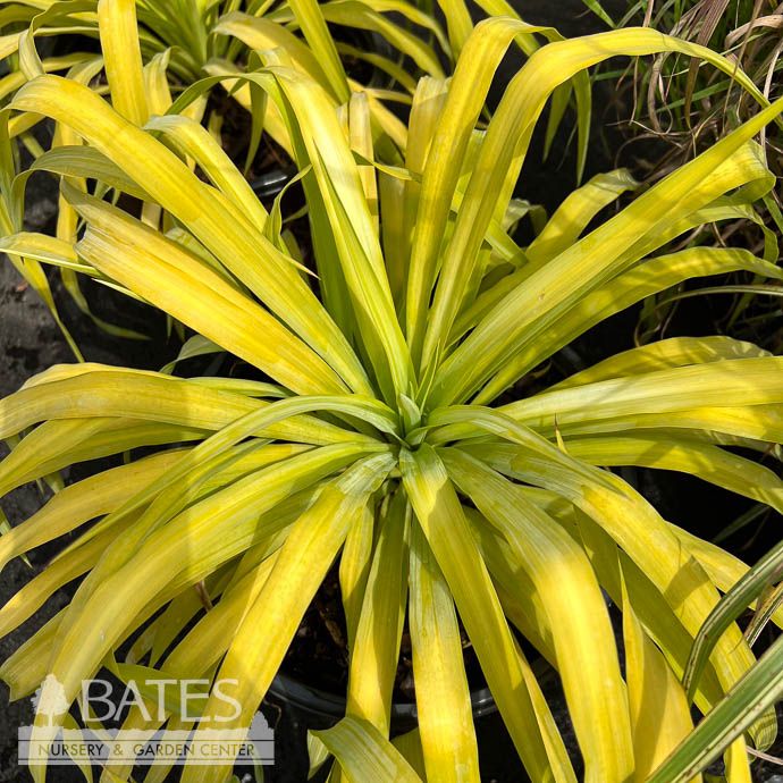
What distance is the black plastic nursery pot seen at (335,705) from the camera at (metres)?
Answer: 1.38
